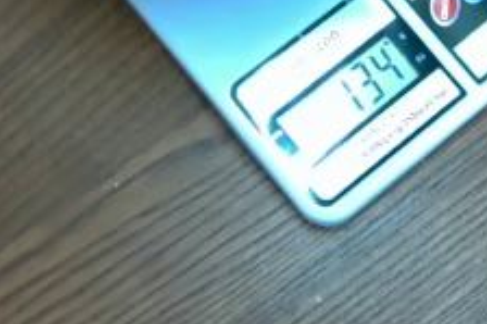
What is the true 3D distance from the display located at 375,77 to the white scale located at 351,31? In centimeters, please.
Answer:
1.9 cm.
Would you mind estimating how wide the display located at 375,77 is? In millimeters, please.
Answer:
21 mm.
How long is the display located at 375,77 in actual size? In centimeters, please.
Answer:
5.2 cm.
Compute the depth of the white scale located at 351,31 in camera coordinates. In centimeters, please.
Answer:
26.0 cm.
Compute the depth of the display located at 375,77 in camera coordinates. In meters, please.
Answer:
0.258 m.
